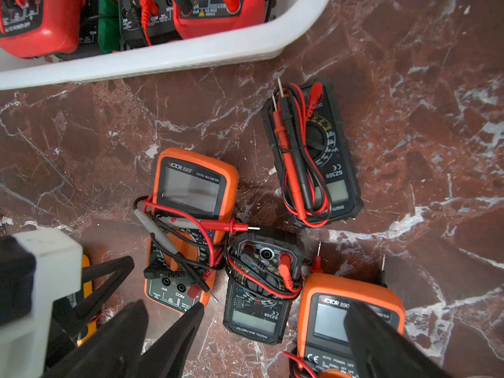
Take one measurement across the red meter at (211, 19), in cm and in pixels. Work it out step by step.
Actual size ≈ 7.4 cm
Edges: (174, 19), (265, 19)
Size in pixels = 265 - 174 = 91 px
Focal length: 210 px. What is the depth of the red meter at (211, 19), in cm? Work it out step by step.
Depth = focal length × actual size / size in pixels = 210 × 7.4 / 91 = 17.1 cm
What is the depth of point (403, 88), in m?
0.19
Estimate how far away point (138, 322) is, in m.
0.09
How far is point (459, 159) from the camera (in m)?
0.18
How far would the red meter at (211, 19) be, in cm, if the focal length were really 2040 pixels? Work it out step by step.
Depth = focal length × actual size / size in pixels = 2040 × 7.4 / 91 = 165.9 cm
